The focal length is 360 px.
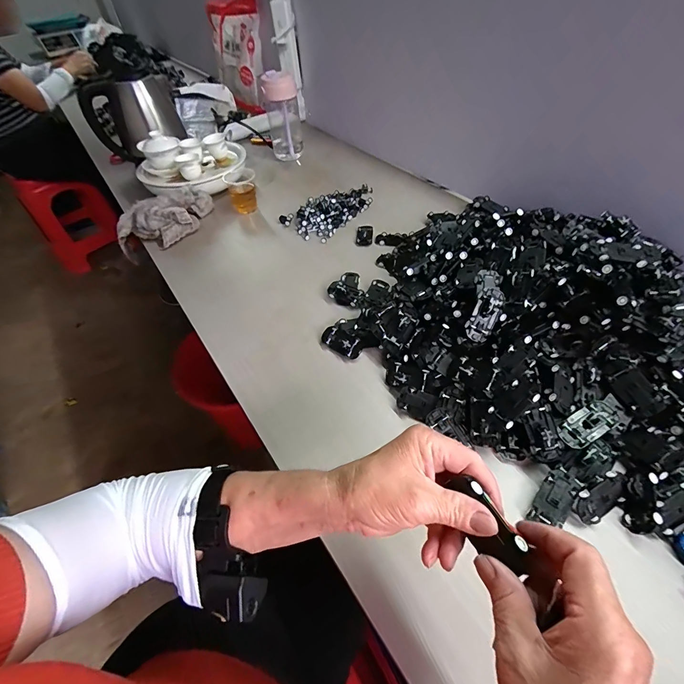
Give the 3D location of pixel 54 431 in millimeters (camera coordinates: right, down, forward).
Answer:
(-956, 297, 1188)

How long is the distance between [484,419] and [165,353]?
133.5cm

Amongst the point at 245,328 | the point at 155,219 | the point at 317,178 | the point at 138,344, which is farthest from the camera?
the point at 138,344

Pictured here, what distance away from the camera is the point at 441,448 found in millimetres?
253

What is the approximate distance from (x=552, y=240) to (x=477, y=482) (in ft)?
1.16

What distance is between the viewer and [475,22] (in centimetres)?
105.7

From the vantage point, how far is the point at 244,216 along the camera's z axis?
77.1 cm

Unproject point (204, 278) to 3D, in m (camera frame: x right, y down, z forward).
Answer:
(-0.254, -0.117, 0.661)

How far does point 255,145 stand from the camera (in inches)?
39.94

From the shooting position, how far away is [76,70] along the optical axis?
1.36m

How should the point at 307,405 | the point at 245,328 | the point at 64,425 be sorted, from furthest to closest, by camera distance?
the point at 64,425 → the point at 245,328 → the point at 307,405

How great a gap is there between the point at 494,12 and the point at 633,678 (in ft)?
4.58

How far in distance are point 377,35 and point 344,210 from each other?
714mm

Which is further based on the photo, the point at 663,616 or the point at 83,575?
the point at 663,616

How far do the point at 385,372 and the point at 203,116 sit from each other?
3.457 feet

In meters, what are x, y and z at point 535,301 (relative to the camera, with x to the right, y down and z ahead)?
(0.231, -0.049, 0.428)

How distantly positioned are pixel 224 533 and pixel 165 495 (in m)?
0.07

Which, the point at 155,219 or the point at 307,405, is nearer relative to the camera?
the point at 307,405

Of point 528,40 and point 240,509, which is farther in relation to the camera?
point 528,40

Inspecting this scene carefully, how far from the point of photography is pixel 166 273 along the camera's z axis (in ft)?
2.18

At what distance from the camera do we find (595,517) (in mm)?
347

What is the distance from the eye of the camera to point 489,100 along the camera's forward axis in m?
1.15

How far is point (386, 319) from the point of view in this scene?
0.49 metres
